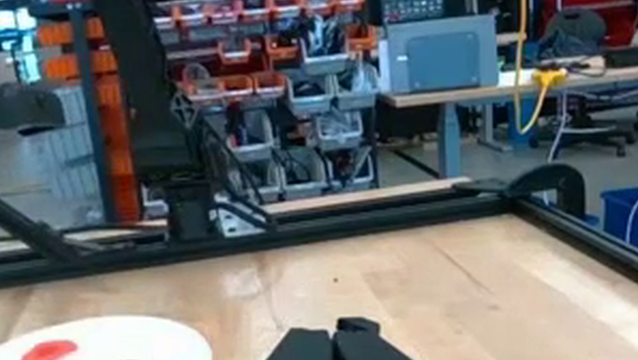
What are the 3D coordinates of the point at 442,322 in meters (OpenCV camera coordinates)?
(0.095, 0.112, 0.546)

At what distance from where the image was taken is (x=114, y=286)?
68.0 centimetres

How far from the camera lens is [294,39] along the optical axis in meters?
2.095

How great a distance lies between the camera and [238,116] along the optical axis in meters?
2.141

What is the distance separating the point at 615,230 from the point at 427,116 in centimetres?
77.6

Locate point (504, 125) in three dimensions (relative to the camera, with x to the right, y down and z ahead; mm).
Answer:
(985, -286, 3854)

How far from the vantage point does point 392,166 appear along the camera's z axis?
3.397 m

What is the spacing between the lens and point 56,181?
2.338 meters

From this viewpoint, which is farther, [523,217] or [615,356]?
[523,217]

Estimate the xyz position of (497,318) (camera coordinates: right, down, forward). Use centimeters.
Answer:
(13.7, 10.8, 54.2)

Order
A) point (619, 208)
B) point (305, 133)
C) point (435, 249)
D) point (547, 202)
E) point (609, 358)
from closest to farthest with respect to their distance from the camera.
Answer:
point (609, 358), point (435, 249), point (547, 202), point (305, 133), point (619, 208)

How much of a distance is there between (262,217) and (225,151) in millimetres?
84

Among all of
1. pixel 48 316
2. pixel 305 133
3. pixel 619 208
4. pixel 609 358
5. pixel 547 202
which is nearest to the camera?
pixel 609 358

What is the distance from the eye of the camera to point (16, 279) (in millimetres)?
700

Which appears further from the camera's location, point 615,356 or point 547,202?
point 547,202

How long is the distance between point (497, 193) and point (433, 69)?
1427mm

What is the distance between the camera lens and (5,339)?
57.6cm

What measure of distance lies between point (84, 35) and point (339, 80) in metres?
0.819

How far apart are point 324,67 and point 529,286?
1572 millimetres

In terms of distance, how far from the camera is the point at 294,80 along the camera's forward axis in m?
2.139

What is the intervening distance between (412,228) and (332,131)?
1.395 meters

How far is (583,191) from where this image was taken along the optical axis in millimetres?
794

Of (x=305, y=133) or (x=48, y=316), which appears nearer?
(x=48, y=316)
